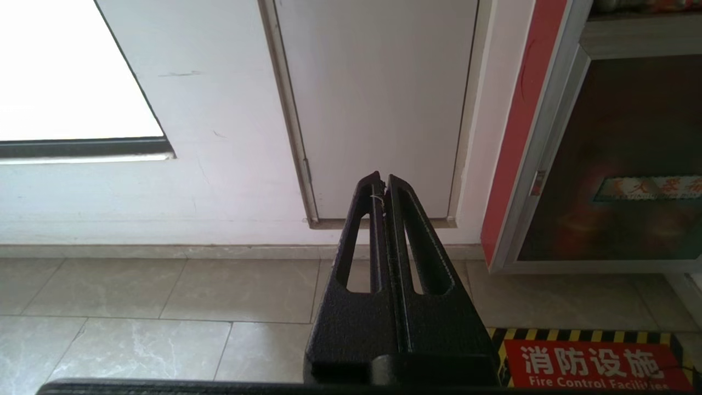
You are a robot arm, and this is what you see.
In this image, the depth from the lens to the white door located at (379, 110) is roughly 43 inches.
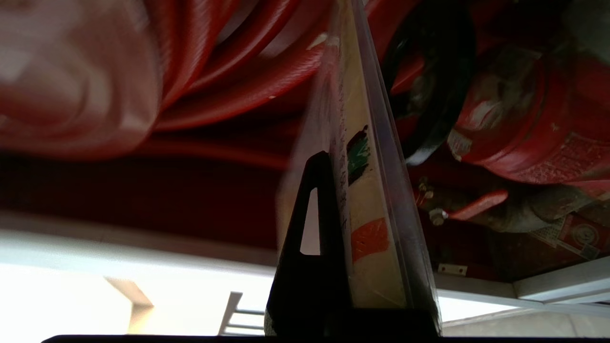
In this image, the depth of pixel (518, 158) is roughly 8 inches.
